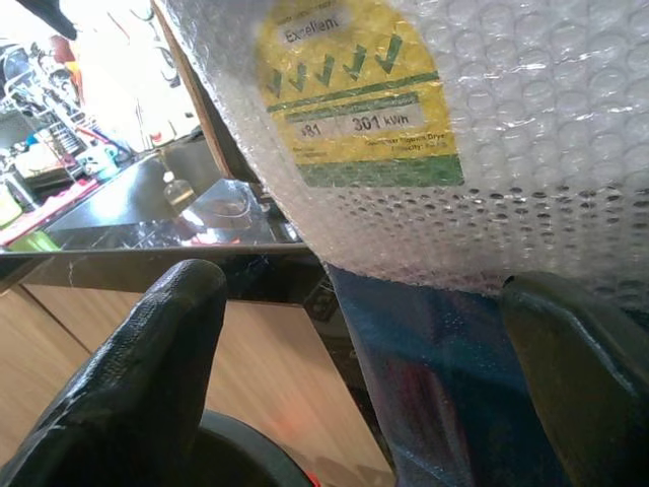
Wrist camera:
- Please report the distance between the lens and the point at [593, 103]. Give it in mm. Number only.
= 110
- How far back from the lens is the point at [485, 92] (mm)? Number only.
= 120
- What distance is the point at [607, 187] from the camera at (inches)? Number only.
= 4.9
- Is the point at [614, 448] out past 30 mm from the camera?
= Yep.
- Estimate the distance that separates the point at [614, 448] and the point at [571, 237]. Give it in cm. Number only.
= 9.6
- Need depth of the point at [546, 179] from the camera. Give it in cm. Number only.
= 13.1
